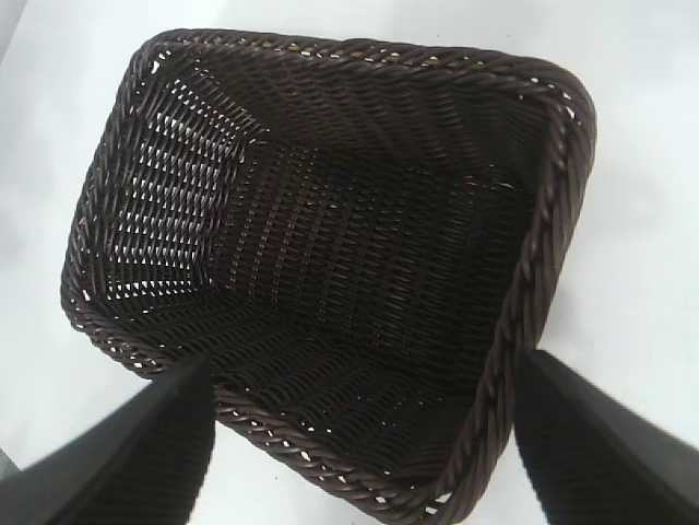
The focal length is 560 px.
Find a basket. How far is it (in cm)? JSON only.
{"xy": [329, 264], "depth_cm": 37.6}
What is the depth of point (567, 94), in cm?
21.2
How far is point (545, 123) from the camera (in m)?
0.231
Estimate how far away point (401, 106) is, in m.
0.293
